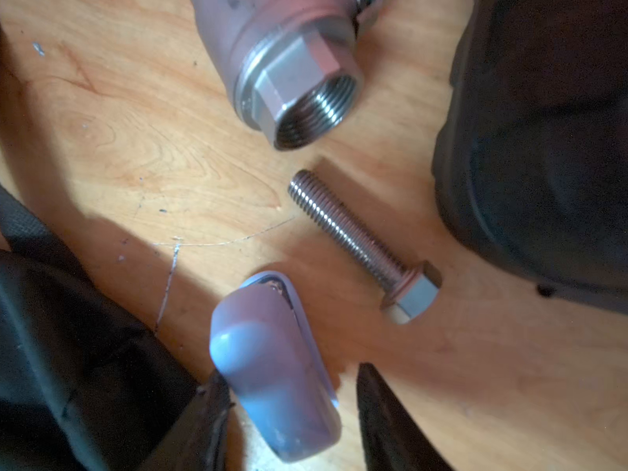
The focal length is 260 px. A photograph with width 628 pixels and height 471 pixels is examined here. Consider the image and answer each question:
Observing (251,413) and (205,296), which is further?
(205,296)

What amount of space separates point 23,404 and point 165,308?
6.6 centimetres

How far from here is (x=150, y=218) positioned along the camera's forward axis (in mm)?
122

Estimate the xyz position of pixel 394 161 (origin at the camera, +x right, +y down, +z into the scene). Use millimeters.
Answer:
(33, -29, 113)

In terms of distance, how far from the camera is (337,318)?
114 mm

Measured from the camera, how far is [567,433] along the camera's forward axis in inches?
4.25

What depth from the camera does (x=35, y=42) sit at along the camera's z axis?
12.8 centimetres

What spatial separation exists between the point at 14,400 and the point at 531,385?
21.1 cm

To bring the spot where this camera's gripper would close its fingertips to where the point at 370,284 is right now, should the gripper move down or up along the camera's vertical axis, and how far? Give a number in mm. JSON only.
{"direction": "up", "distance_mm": 29}

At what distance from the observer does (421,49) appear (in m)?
0.113

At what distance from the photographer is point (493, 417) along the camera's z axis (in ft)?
0.360

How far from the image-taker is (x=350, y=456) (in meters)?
0.113

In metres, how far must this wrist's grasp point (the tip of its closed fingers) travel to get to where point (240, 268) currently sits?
0.048

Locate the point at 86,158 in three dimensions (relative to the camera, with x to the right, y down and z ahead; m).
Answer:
(-0.116, -0.037, 0.125)

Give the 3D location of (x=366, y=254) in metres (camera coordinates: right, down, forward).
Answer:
(0.019, 0.007, 0.102)

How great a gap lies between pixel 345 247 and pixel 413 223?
3.1cm

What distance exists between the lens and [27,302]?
0.095 m

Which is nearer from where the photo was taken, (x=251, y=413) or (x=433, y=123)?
(x=251, y=413)

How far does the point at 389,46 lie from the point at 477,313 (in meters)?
0.110

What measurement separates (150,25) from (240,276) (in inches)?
4.93

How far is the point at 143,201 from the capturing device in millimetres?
122

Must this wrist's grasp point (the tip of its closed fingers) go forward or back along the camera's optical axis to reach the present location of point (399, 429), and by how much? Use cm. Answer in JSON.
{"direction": "back", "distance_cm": 2.8}

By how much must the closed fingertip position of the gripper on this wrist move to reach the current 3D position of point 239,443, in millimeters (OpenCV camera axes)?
(-25, 38, 21)

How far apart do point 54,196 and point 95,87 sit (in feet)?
0.186

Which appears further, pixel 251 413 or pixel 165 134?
pixel 165 134
